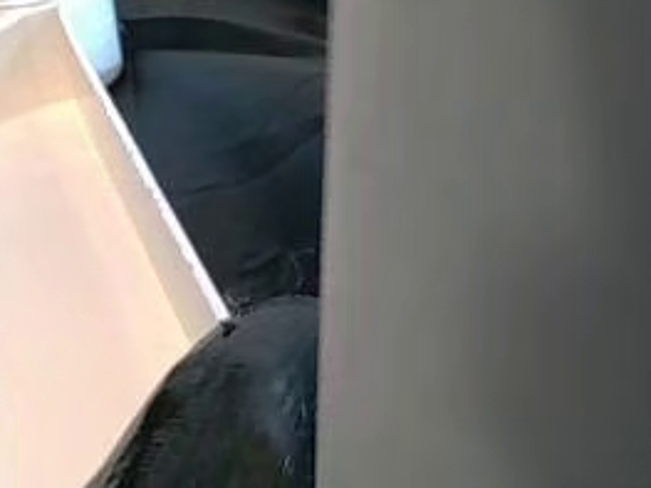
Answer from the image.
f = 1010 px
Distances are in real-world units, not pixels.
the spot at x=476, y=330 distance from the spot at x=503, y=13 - 1.9 centimeters
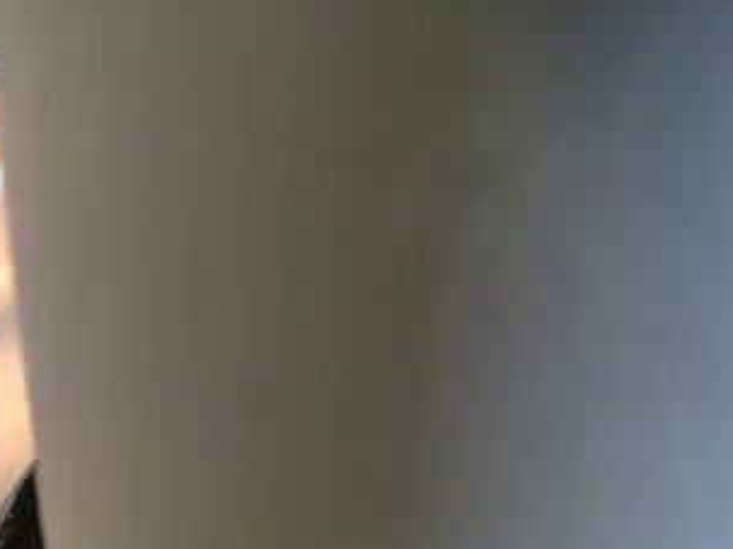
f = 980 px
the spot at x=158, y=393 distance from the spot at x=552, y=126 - 2.9 centimeters
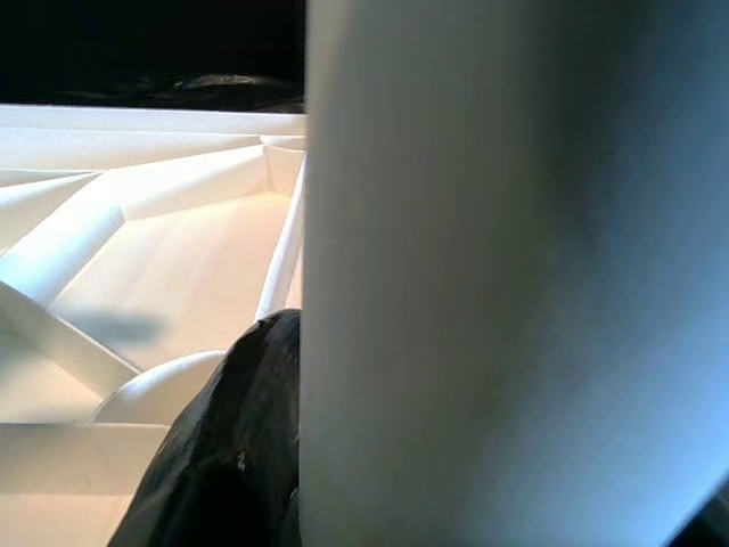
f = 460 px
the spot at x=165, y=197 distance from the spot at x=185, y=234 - 3.3 centimeters
